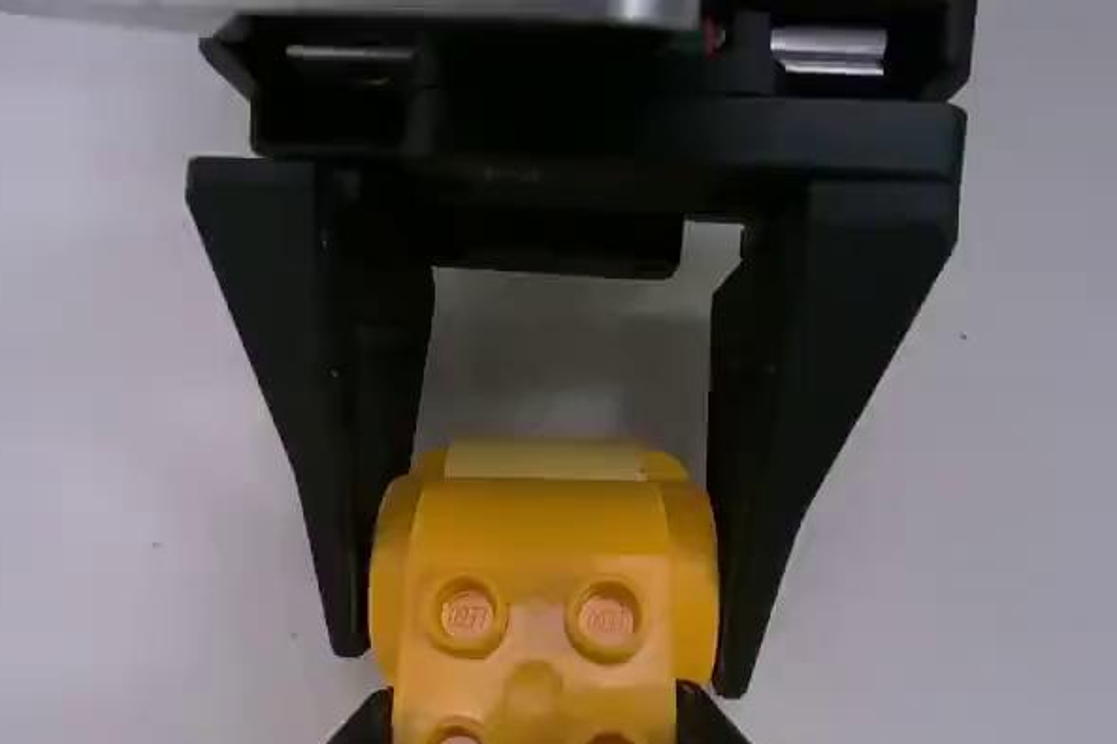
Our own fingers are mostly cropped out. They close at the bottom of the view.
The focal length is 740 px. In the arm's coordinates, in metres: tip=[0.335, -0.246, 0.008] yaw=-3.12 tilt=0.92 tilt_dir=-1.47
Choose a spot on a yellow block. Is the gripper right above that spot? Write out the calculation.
Yellow block: at (545, 603)
Spot straight below the gripper: (534, 726)
Error right in the picture: about 0.002 m
Error up in the picture: about 0.012 m
Picture right, in the arm's axes = (cos(yaw), sin(yaw)) = (cos(-3.12), sin(-3.12)) = (-1.000, -0.022)
Picture up, in the arm's axes = (-sin(yaw), cos(yaw)) = (0.022, -1.000)
Move = error right * picture right + error up * picture up = 0.002 * (-1.000, -0.022) + 0.012 * (0.022, -1.000) = (-0.002, -0.012) m
New position = tip + move = (0.335, -0.246) + (-0.002, -0.012) = (0.333, -0.258) m
Distance to move = sqrt((-0.002)^2 + (-0.012)^2) = 0.012 m
Lined up (within 0.02 m)? 0.012 < 0.02, so yes
